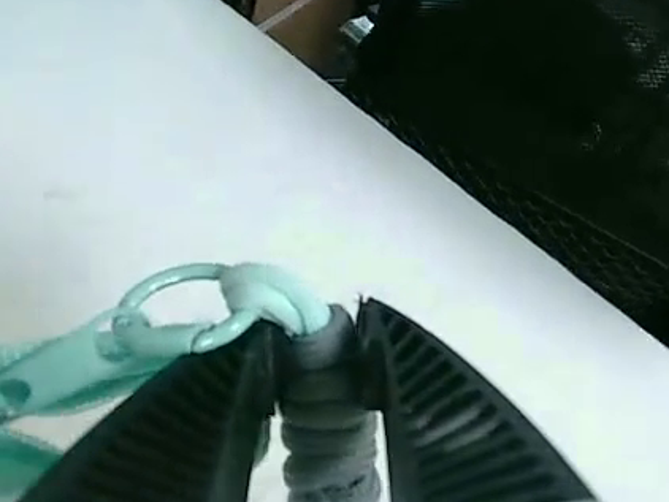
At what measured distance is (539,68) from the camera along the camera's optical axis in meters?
0.542

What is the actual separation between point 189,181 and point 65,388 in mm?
293

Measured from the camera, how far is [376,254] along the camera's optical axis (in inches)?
17.07

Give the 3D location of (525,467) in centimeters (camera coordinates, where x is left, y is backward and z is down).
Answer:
(-2.4, -9.3, 2.8)

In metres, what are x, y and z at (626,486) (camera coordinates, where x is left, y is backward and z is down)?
(-0.161, -0.399, 0.130)

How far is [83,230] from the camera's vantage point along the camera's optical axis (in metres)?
0.376

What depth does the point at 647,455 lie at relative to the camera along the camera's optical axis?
0.416m

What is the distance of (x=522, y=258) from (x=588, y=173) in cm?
17.0

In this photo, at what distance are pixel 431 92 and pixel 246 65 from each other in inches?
8.21

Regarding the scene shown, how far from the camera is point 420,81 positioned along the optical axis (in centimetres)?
63.6

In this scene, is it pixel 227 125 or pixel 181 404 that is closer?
pixel 181 404

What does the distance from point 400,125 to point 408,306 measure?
28.1 centimetres

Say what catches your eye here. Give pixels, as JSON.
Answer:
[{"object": "mint pull cord", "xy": [313, 352]}, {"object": "ring", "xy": [170, 300]}]

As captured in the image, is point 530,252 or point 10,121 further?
point 530,252

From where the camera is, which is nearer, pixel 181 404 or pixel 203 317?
pixel 181 404

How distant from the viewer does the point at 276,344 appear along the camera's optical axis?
0.129 m

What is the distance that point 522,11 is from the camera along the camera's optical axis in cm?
51.0

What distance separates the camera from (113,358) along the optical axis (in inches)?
5.19
